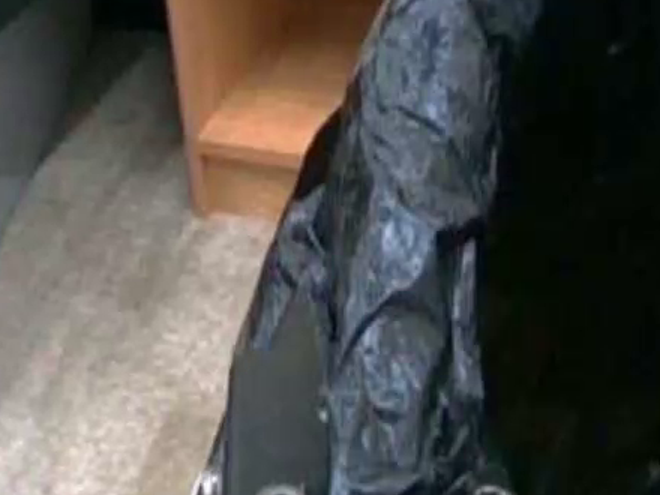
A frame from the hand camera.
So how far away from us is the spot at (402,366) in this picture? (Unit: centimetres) About 10.1 centimetres
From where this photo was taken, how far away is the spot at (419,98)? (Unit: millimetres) About 120 millimetres
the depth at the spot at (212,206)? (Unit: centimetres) About 75.1 centimetres
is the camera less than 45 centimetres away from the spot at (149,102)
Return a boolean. False
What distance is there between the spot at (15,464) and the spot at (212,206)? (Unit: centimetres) About 29.0 centimetres
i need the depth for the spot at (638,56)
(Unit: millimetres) About 187 millimetres
